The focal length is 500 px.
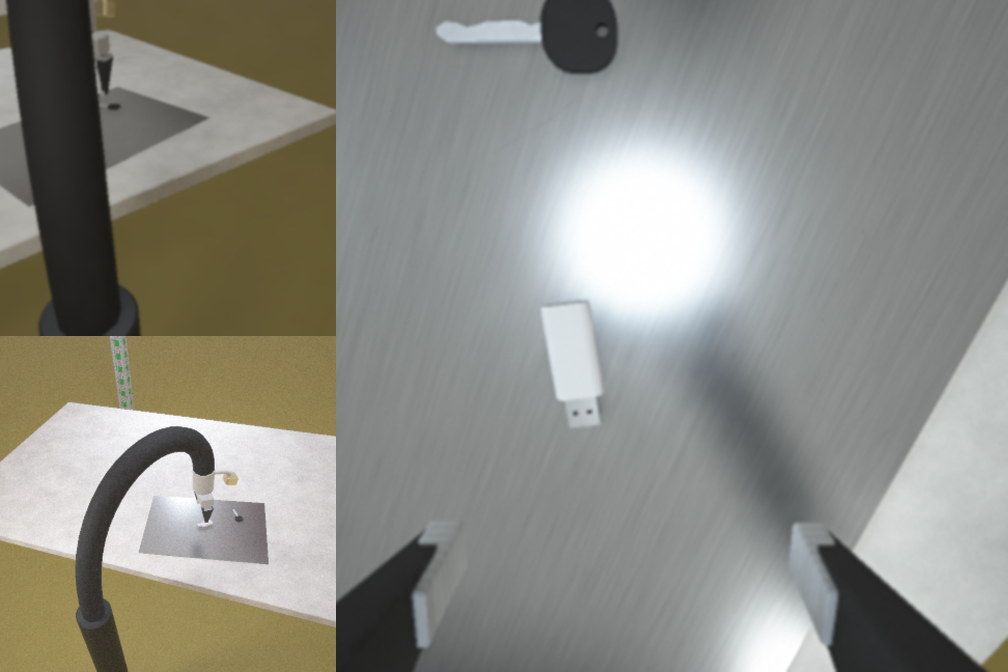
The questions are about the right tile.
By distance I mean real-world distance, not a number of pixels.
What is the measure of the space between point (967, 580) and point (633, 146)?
0.738 ft

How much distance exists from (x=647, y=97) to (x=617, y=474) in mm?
140

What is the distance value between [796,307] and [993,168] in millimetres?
82

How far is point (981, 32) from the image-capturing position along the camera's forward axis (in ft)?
0.546

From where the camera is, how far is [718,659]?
22.4 centimetres

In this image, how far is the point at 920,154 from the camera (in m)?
0.175

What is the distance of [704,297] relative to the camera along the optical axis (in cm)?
18.5

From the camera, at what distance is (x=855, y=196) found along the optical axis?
178 mm

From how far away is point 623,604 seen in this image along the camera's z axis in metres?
0.216

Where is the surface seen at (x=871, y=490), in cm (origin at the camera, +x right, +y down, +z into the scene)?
(8.1, 6.3, 20.6)

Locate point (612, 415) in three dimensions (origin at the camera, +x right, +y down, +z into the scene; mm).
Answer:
(-24, 31, 195)

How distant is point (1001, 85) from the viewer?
17.1cm

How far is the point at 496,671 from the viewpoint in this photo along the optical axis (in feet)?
0.732

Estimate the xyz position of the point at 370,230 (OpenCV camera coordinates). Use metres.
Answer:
(-0.108, -0.038, 0.176)

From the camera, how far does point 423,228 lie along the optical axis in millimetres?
176
